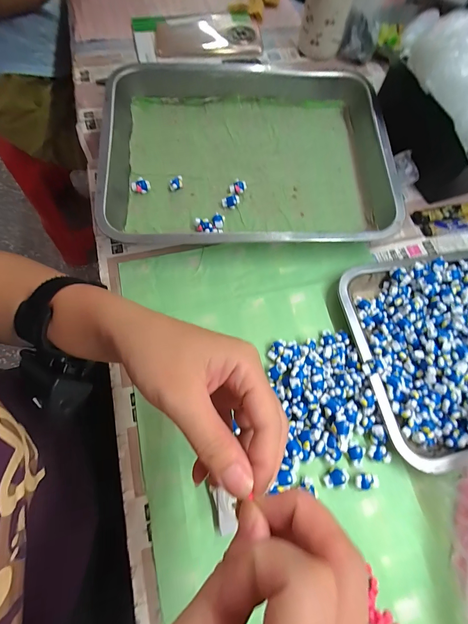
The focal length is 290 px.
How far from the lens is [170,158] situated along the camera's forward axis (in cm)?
40.4

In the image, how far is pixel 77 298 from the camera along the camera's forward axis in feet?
0.685

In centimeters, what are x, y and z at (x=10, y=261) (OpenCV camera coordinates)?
(-20.3, -4.6, 26.2)

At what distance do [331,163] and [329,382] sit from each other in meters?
0.300

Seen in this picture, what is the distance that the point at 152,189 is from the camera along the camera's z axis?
38.1 centimetres

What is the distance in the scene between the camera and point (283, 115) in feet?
1.341

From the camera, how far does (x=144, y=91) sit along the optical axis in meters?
0.420

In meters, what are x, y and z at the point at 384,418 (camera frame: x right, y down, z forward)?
(0.143, 0.101, 0.272)

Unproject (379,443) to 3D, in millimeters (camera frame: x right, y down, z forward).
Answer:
(135, 121, 267)

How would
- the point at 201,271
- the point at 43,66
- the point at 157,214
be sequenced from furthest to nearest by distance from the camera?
the point at 43,66 > the point at 157,214 > the point at 201,271

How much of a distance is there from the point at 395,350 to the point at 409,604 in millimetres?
209

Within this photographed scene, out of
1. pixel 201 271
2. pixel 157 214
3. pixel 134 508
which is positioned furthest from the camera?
pixel 157 214

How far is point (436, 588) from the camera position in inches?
9.57

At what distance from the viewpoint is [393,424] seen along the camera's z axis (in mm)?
271

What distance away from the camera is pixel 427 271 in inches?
12.54

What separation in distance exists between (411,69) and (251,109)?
0.655ft

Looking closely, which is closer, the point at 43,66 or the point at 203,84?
the point at 203,84

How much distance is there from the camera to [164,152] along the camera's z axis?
406 mm

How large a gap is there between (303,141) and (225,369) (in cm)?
37.7

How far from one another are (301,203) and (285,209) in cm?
2.8

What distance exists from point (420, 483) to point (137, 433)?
265 millimetres

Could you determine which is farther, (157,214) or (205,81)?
(205,81)
